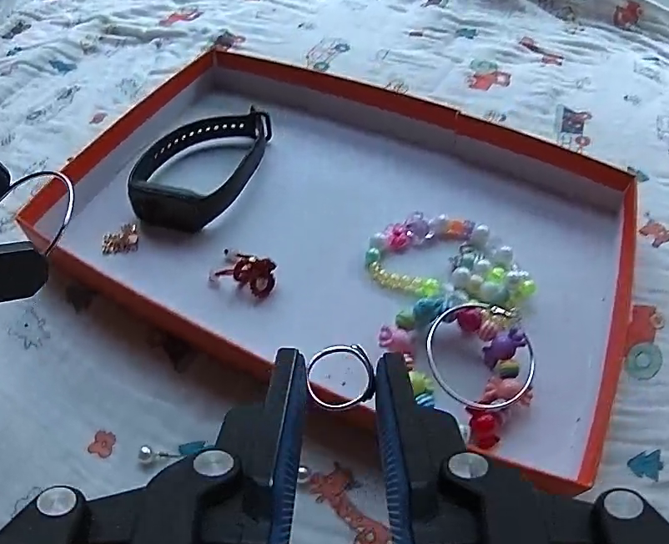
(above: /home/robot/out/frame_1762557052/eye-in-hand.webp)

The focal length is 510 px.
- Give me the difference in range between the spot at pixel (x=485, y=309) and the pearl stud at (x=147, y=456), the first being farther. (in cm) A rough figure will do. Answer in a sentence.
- The difference in camera distance, the spot at pixel (x=485, y=309) minus the pearl stud at (x=147, y=456), is 3 cm.
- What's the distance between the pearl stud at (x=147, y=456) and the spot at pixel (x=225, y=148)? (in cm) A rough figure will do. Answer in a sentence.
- The distance of the pearl stud at (x=147, y=456) from the spot at pixel (x=225, y=148) is about 20 cm.
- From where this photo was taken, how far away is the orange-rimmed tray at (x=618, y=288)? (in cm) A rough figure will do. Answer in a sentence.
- Measured from the camera, the orange-rimmed tray at (x=618, y=288) is 23 cm away.
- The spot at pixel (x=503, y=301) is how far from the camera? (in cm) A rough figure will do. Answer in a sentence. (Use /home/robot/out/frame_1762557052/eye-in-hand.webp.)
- The distance from the camera to the spot at pixel (x=503, y=301) is 24 cm.
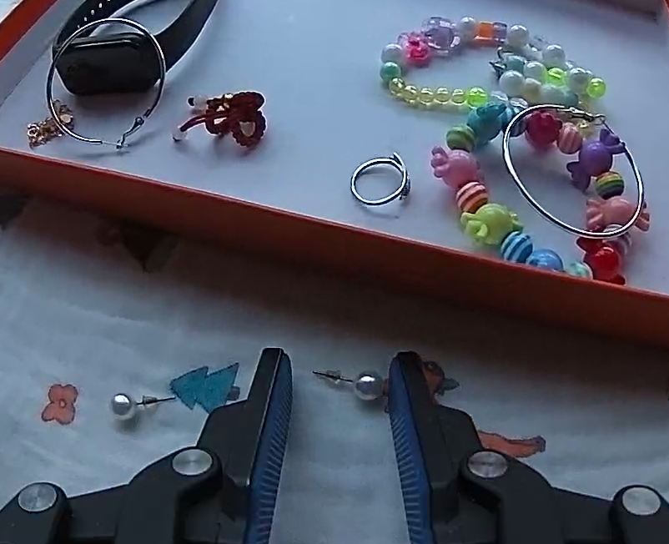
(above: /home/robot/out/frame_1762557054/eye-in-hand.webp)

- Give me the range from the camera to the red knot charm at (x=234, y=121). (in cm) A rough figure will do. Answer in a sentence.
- The distance between the lens and the red knot charm at (x=234, y=121) is 16 cm.
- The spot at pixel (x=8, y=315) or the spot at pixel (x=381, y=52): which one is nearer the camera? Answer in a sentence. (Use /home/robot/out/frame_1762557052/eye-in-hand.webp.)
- Of the spot at pixel (x=8, y=315) and the spot at pixel (x=381, y=52), nearest the camera position is the spot at pixel (x=8, y=315).
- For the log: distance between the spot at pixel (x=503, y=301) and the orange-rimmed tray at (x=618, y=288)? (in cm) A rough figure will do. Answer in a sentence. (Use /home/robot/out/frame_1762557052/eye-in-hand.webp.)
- Measured in 3D, the distance from the spot at pixel (x=503, y=301) to the orange-rimmed tray at (x=618, y=288) is 6 cm.
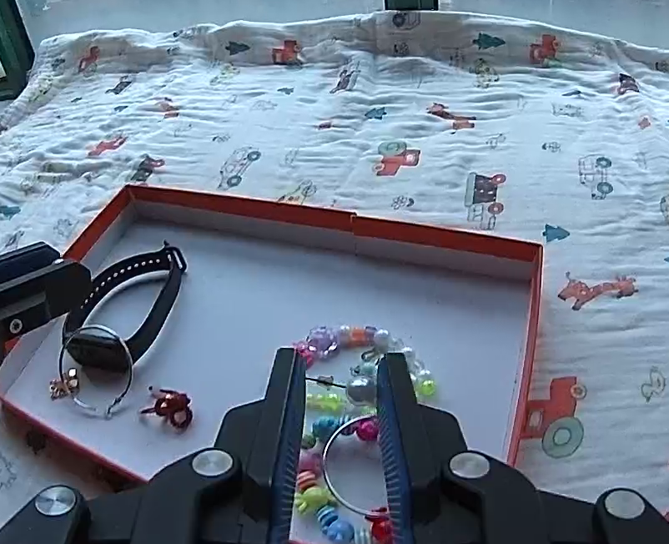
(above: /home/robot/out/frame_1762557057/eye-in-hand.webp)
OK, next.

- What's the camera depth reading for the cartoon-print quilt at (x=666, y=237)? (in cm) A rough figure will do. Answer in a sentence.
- From the viewpoint of this photo, the cartoon-print quilt at (x=666, y=237) is 30 cm away.
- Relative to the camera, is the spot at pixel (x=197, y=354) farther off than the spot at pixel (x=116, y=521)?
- yes
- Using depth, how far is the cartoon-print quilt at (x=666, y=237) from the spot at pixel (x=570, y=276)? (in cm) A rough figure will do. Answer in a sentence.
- Taking depth into account, the cartoon-print quilt at (x=666, y=237) and the spot at pixel (x=570, y=276) are 9 cm apart.
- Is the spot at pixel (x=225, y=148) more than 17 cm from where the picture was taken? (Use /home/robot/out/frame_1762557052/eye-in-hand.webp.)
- yes
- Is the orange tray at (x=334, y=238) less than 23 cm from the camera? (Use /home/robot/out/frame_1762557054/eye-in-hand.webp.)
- yes
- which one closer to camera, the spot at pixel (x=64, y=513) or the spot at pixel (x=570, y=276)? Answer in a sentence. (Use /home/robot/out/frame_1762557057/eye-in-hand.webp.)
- Of the spot at pixel (x=570, y=276) and the spot at pixel (x=64, y=513), the one nearer the lens is the spot at pixel (x=64, y=513).
